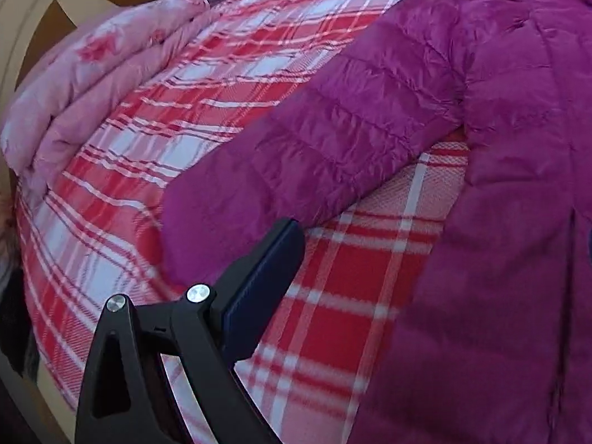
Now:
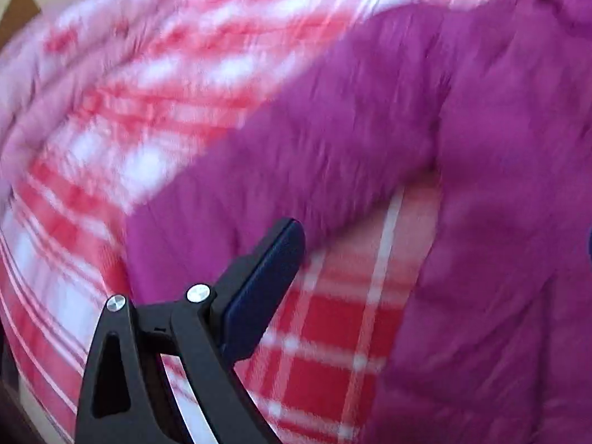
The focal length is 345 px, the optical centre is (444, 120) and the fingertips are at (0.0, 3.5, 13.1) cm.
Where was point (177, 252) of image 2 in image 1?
[211, 218]
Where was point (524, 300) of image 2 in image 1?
[545, 244]
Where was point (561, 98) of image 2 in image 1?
[579, 67]
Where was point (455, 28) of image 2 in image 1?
[476, 9]
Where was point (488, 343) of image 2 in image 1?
[509, 287]
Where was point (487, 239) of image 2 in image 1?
[510, 187]
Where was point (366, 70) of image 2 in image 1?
[394, 50]
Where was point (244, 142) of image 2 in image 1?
[279, 120]
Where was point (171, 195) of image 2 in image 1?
[207, 170]
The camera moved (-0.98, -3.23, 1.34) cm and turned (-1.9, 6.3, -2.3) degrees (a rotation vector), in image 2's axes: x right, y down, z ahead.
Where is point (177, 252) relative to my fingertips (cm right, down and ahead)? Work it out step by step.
In image 1: (211, 218)
Lens distortion: too large to triangulate
Depth ≈ 15.8 cm
Right of the camera ≈ -17.0 cm
Down from the camera ≈ 8.4 cm
From the fingertips = (right, down, depth) - fingertips = (-17.0, 8.4, 15.8) - (0.0, 3.5, 13.1) = (-17.0, 4.9, 2.7) cm
Between the fingers? no
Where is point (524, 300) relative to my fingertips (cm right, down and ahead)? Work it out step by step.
In image 1: (545, 244)
Lens distortion: too large to triangulate
Depth ≈ 15.1 cm
Right of the camera ≈ 4.0 cm
Down from the camera ≈ 8.9 cm
From the fingertips = (right, down, depth) - fingertips = (4.0, 8.9, 15.1) - (0.0, 3.5, 13.1) = (4.0, 5.4, 2.0) cm
Between the fingers? no
